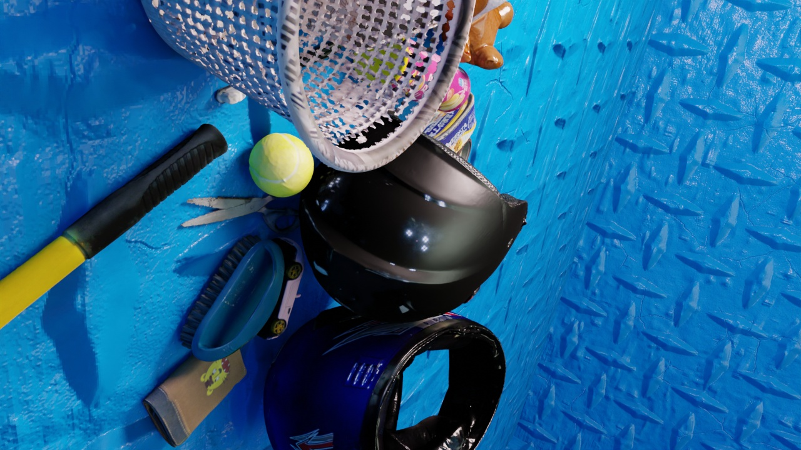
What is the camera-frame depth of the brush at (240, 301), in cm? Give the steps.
Edge pixels: (276, 243), (201, 360)
Real span parallel to the image plane ~ 14.7 cm
Apparent span = sqrt((276 - 201)**2 + (360 - 243)**2) = 139 px
Focal length ~ 570 px
Depth = focal length * real span / apparent span = 570 * 14.7 / 139 = 60.3 cm
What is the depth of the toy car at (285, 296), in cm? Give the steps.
Edge pixels: (289, 239), (274, 338)
Real span parallel to the image plane ~ 11.7 cm
Apparent span = sqrt((289 - 274)**2 + (338 - 239)**2) = 100 px
Depth = focal length * real span / apparent span = 570 * 11.7 / 100 = 66.7 cm
